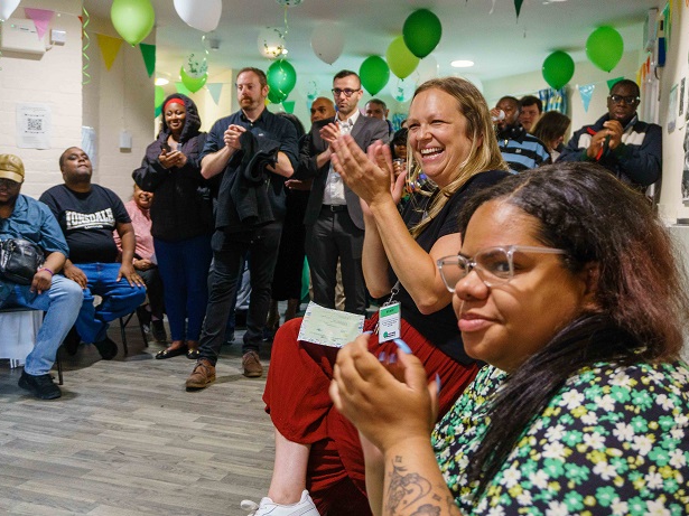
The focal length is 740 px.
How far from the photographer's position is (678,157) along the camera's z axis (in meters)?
3.98

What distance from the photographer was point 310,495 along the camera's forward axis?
186 cm

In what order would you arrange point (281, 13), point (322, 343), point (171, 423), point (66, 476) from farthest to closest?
point (281, 13), point (171, 423), point (66, 476), point (322, 343)

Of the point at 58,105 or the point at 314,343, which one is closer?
the point at 314,343

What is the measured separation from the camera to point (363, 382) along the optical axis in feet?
2.89

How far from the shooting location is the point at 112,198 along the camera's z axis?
4551 millimetres

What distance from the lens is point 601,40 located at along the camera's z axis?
6.23 m

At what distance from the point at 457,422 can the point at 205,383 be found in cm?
268

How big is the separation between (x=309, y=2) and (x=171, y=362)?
11.7 ft

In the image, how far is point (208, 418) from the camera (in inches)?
129

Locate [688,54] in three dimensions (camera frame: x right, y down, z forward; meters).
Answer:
(1.73, -1.02, 3.74)

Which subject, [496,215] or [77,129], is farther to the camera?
[77,129]

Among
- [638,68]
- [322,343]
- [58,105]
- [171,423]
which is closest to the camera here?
[322,343]

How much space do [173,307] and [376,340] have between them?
9.31 feet

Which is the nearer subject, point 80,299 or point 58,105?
point 80,299

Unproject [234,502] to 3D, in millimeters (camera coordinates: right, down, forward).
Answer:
(-354, 787, 2397)

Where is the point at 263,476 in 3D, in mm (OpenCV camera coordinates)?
(-284, 770, 2622)

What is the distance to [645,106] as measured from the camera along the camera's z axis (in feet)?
19.3

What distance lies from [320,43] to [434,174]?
16.5 feet

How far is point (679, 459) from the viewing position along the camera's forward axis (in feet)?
2.48

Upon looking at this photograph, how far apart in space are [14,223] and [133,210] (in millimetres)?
1341

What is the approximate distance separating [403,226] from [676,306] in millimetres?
830

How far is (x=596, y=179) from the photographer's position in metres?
0.96
